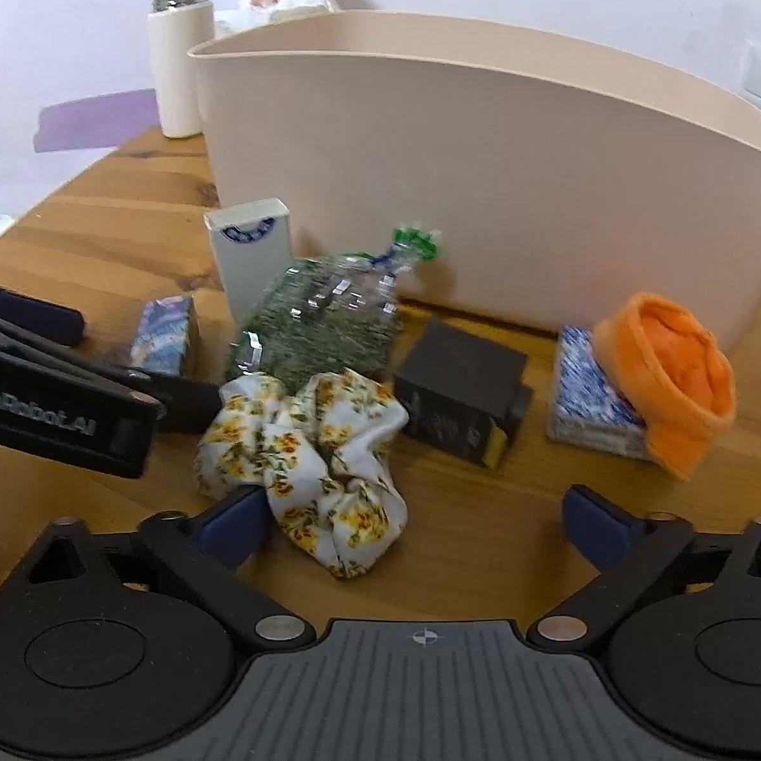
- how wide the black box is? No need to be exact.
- Around 5 cm
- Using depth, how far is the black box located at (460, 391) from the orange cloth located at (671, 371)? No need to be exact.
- Around 8 cm
